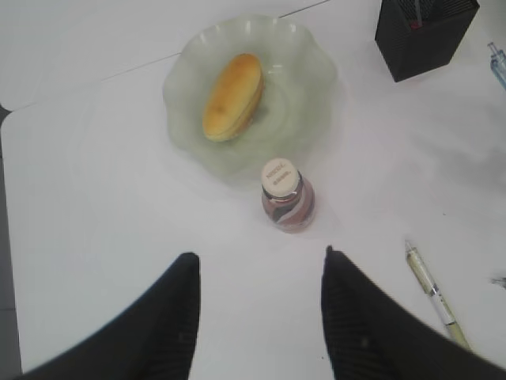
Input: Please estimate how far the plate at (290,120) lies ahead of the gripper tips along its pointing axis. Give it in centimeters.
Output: 40.5 cm.
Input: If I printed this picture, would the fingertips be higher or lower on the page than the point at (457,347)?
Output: Higher.
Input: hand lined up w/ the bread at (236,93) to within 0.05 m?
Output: Yes.
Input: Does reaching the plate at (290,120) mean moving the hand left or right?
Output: Right.
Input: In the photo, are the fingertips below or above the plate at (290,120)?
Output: Below.
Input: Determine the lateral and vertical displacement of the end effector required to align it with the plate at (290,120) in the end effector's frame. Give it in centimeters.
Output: 4.4 cm to the right, 4.2 cm down.
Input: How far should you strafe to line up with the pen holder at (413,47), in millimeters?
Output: 174 mm to the right.
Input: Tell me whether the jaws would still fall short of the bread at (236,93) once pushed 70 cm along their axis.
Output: No.
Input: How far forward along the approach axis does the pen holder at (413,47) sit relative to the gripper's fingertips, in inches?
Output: 14.1 in.
